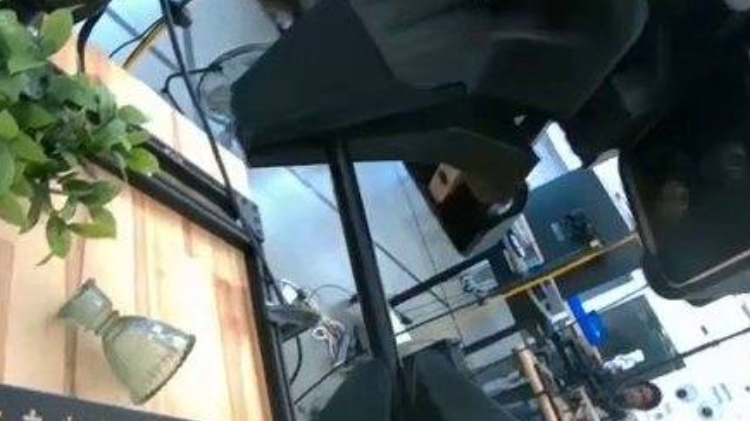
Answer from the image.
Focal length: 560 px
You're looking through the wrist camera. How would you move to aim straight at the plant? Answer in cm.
Left by 18.3 cm, up by 3.2 cm.
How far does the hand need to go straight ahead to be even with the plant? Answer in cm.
20.6 cm.
